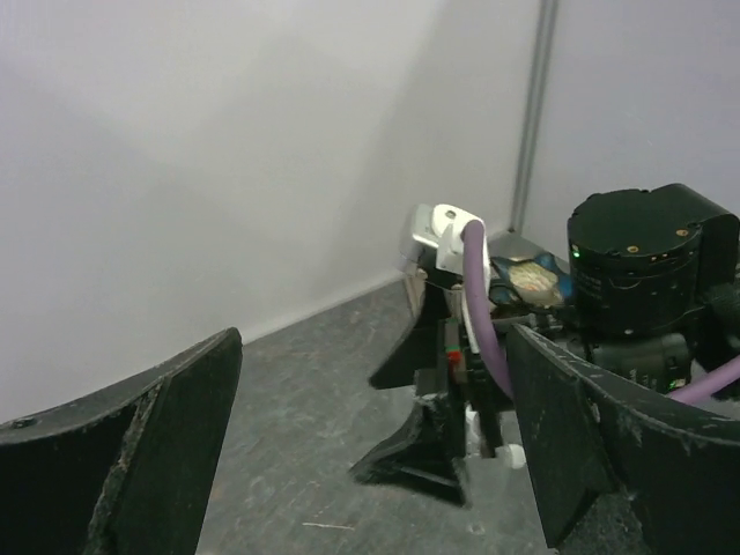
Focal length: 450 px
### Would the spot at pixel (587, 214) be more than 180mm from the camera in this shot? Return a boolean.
True

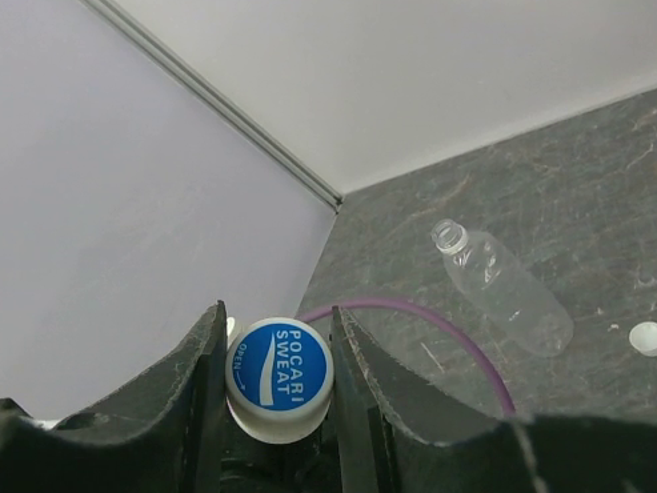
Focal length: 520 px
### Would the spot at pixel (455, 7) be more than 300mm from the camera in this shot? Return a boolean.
True

